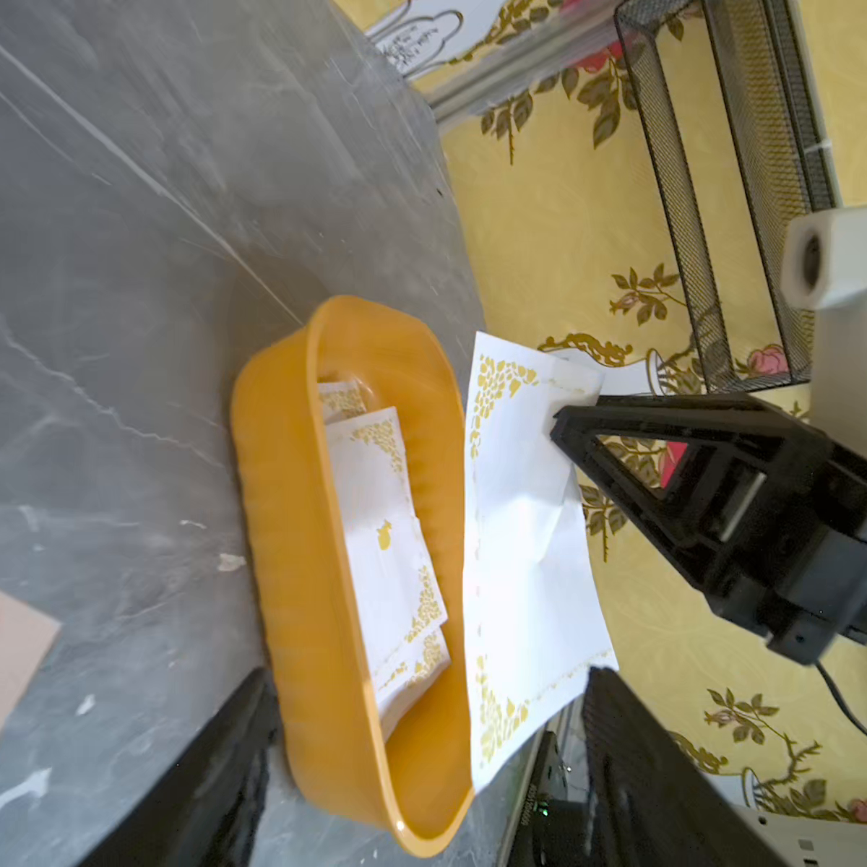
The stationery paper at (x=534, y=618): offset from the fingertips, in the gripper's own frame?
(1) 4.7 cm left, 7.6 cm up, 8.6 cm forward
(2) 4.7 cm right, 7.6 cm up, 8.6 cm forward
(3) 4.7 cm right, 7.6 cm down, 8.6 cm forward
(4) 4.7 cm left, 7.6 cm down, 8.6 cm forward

(3)

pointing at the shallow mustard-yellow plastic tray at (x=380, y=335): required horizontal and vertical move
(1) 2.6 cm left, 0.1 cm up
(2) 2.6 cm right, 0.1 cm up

(1)

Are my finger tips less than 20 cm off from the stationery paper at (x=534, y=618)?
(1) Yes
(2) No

(1)

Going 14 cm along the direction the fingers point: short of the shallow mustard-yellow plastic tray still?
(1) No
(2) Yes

(2)

